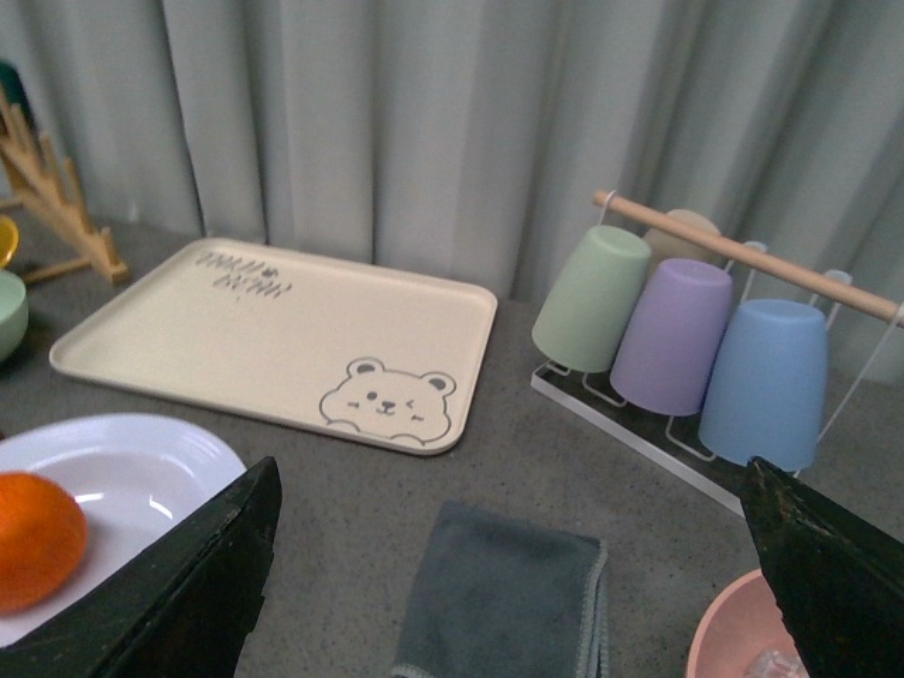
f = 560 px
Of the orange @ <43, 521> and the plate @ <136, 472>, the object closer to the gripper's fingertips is the orange.
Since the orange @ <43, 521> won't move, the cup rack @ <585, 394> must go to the left in the image to meet it.
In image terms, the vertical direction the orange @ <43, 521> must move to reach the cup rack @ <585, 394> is up.
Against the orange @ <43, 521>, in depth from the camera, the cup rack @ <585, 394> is farther.
